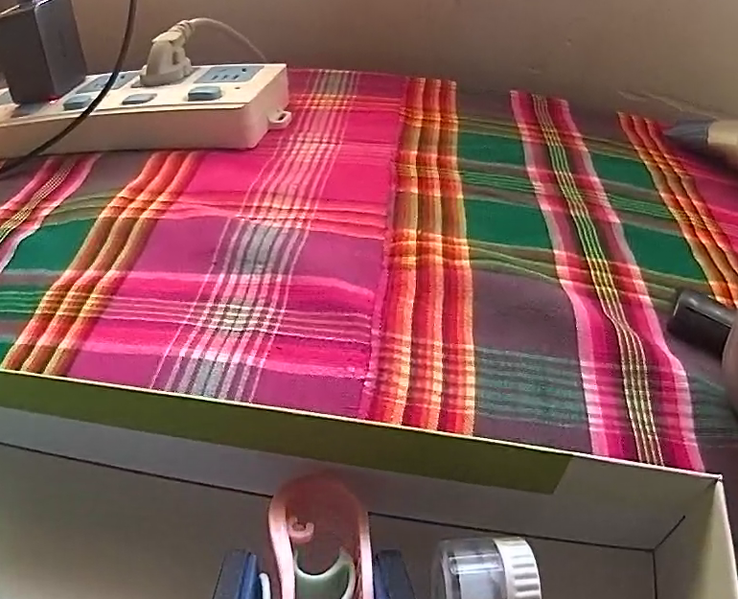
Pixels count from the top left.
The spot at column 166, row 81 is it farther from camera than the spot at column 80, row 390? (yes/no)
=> Yes.
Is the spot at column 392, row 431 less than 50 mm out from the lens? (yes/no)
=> No.
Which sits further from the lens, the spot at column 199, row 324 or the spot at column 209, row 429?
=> The spot at column 199, row 324.
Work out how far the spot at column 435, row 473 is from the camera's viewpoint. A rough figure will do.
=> 122 mm.
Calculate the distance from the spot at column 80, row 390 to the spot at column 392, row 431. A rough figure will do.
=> 73 mm.
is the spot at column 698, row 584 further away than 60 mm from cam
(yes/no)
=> Yes.
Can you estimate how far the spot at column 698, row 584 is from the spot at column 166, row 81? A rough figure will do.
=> 341 mm.
